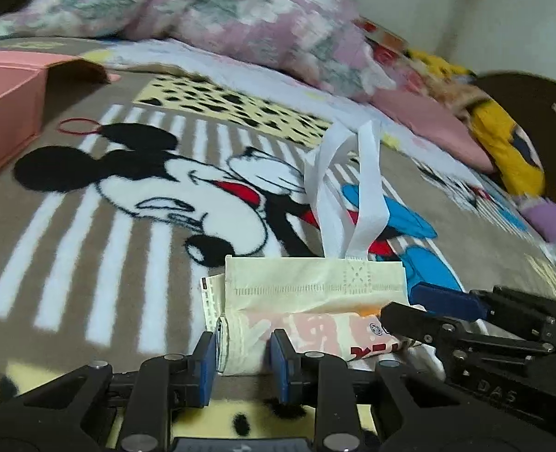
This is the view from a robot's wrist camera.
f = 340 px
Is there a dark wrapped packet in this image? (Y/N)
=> N.
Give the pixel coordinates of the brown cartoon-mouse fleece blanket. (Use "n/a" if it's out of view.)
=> <13, 238>
